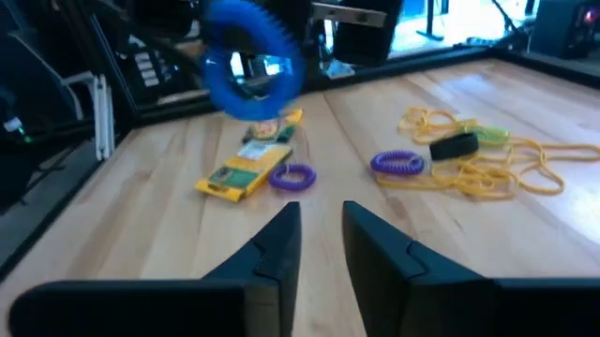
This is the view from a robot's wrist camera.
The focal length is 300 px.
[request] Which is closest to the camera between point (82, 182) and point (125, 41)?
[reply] Point (82, 182)
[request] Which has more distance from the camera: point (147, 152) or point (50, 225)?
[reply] Point (147, 152)
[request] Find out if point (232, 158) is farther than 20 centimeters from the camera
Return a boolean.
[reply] True
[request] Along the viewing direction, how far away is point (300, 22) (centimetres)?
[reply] 18.7 centimeters
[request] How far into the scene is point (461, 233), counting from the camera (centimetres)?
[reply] 25.2 centimeters
